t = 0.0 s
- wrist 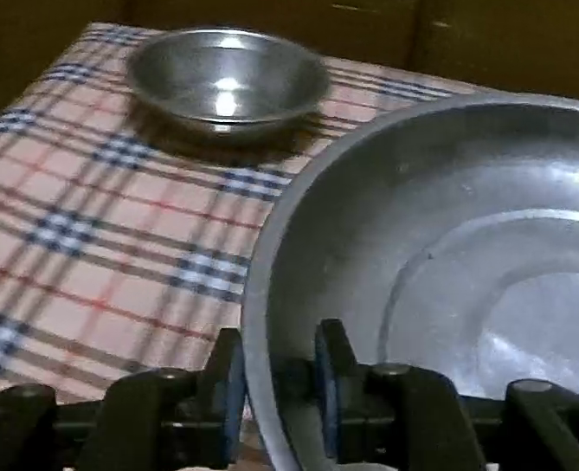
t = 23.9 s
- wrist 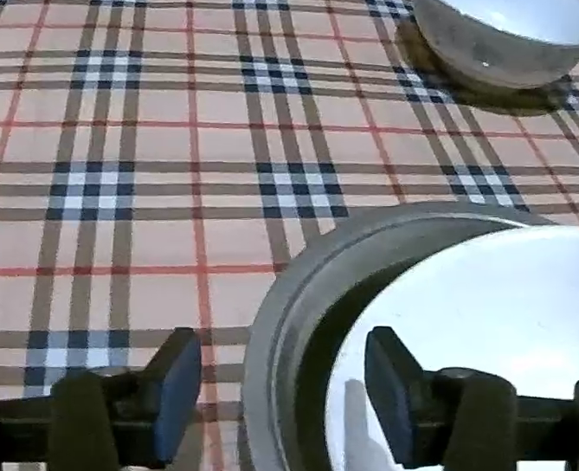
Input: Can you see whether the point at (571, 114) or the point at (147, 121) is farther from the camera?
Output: The point at (571, 114).
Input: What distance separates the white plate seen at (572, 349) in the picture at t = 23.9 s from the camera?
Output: 21.5 centimeters.
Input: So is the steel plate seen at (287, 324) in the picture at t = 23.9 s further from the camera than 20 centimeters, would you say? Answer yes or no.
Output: Yes.
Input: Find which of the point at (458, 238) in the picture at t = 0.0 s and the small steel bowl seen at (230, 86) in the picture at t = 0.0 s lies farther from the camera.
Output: The small steel bowl seen at (230, 86) in the picture at t = 0.0 s.
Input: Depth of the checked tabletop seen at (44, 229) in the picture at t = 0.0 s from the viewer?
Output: 39.2 centimeters.
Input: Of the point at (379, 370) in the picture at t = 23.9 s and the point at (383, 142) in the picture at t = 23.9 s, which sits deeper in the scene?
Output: The point at (383, 142) in the picture at t = 23.9 s.
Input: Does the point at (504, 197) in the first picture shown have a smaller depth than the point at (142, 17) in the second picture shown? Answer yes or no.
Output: Yes.
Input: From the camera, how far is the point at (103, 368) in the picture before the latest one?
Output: 32.4 centimeters.
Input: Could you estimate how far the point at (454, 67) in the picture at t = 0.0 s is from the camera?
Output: 76.5 centimeters.
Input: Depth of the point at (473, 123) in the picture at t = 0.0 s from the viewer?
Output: 22.9 centimeters.
